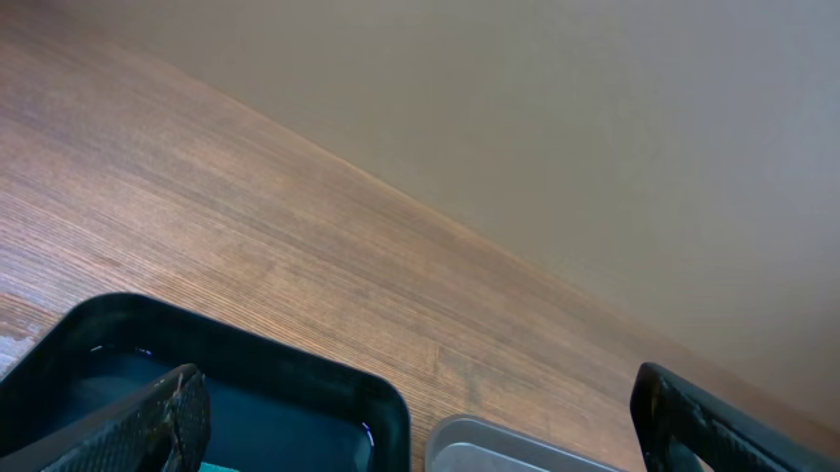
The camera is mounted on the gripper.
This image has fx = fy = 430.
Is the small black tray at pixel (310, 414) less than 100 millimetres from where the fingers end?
No.

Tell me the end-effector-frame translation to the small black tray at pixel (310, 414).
Left 69 millimetres, down 145 millimetres and forward 119 millimetres.

